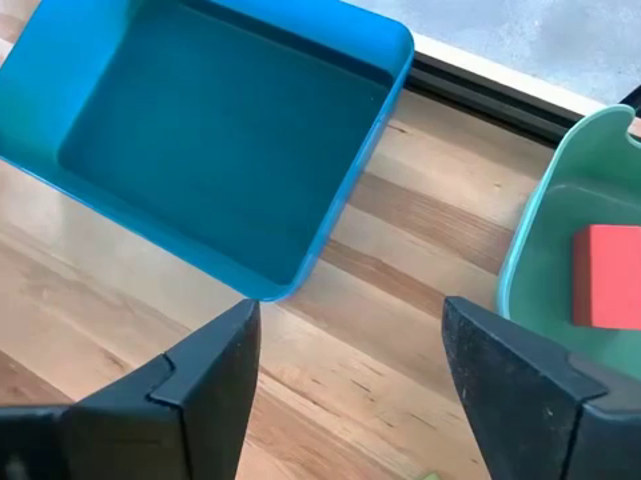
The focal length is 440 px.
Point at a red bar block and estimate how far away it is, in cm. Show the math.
Pixel: (610, 287)
Edge pixels: (610, 225), (610, 328)
Size in pixels = 328 − 225 = 103 px
Physical size ≈ 6.0 cm
Distance = focal length × physical size / size in pixels = 440 × 6.0 / 103 = 25.6 cm
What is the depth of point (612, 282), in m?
0.251
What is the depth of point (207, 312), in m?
0.316
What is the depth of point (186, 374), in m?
0.067
